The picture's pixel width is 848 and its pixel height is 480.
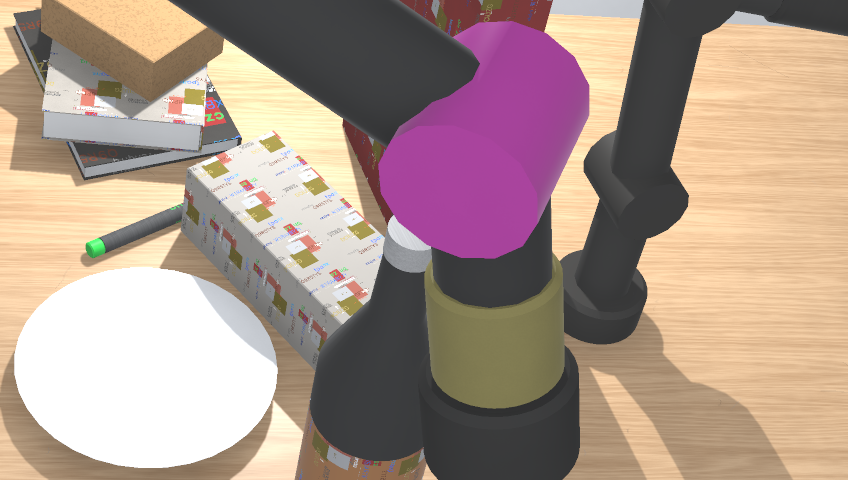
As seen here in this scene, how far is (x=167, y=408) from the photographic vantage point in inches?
48.59

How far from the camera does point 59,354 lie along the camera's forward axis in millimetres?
1245

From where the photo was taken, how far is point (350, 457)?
1049 millimetres

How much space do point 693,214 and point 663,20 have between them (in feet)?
1.205

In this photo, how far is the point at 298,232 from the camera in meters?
1.283

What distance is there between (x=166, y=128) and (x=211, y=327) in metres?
0.179

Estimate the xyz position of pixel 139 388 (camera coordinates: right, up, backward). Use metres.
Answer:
(-0.193, -0.101, -1.242)

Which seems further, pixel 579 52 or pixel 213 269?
pixel 579 52

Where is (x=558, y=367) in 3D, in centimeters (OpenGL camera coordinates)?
(6.1, -5.8, -83.2)

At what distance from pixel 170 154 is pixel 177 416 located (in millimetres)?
250

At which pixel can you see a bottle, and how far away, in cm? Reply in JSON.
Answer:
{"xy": [373, 378], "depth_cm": 101.3}

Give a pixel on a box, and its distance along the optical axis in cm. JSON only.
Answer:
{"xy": [282, 239], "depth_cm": 127.6}

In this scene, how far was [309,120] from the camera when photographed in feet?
4.801

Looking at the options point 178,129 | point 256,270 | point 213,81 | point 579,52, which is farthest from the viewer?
point 579,52

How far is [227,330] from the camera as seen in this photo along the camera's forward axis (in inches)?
50.45

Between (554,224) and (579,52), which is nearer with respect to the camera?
(554,224)

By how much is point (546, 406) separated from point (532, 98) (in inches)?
6.11

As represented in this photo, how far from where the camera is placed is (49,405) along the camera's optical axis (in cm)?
120.8

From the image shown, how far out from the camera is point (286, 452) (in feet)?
4.035
